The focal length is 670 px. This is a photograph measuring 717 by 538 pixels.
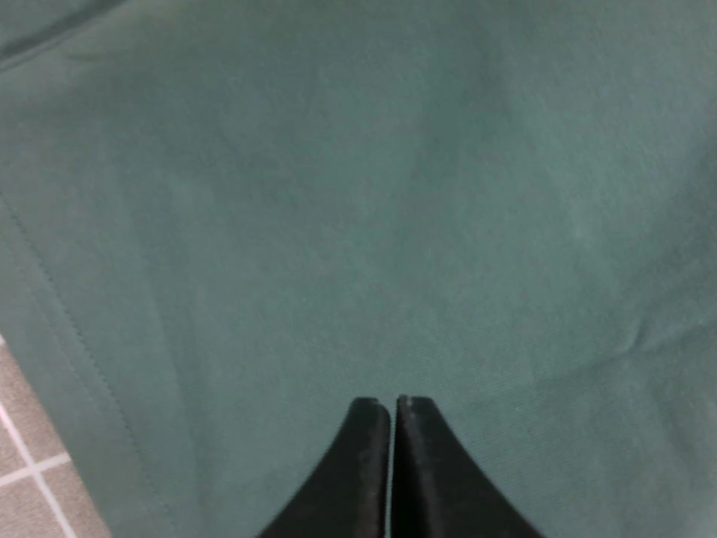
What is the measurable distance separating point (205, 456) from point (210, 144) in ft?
0.286

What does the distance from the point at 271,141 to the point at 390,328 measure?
0.058 m

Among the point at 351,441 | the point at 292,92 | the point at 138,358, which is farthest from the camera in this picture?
the point at 138,358

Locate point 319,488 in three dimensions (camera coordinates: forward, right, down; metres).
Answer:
(0.085, -0.005, 0.028)

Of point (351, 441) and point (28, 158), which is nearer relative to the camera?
point (351, 441)

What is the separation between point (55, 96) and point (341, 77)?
0.073 metres

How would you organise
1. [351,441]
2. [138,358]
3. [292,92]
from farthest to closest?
1. [138,358]
2. [292,92]
3. [351,441]

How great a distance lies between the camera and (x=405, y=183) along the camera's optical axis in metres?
0.172

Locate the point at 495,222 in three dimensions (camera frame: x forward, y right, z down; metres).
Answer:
(0.174, 0.036, -0.012)

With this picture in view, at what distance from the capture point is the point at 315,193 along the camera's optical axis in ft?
0.569

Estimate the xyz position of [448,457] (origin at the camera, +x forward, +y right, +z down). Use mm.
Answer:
(92, 12, 26)

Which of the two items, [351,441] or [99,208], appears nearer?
[351,441]

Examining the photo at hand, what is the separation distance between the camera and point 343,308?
180mm

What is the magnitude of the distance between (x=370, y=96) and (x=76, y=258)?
0.090 meters

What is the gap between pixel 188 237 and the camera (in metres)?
0.178

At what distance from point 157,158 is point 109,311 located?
0.045 metres

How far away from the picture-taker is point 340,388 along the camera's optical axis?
18.4 centimetres

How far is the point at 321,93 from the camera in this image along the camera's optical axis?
16.7 cm

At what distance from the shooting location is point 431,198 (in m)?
0.173

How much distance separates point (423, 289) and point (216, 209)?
0.058m

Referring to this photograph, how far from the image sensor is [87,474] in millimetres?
200

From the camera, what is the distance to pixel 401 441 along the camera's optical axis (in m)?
0.100

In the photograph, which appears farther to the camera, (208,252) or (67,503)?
(67,503)
